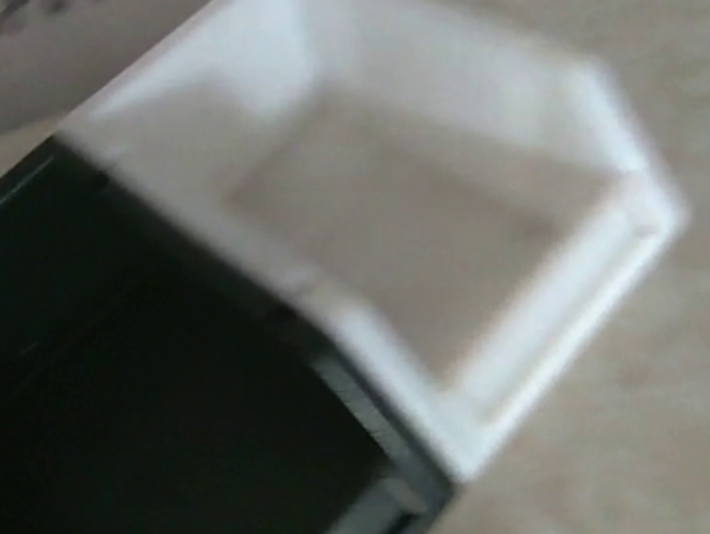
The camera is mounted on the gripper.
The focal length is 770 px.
does the white bin at x=434, y=248 sit further than 40 cm away from the lens no
does the black bin at x=101, y=464 sit further than 60 cm away from the lens no
does the spot at pixel x=306, y=432 sit further than 39 cm away from the lens no
